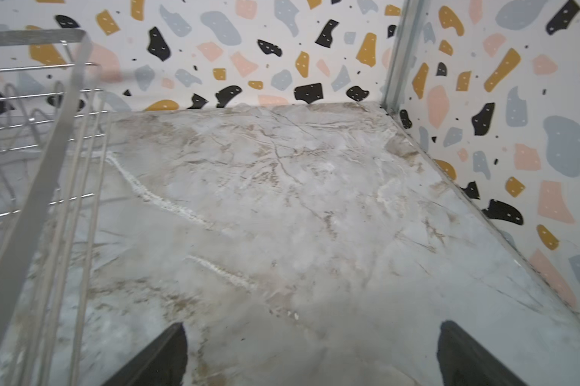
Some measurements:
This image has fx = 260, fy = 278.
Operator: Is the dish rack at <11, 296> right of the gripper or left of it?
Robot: left
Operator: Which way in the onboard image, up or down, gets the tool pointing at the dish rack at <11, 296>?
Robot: up
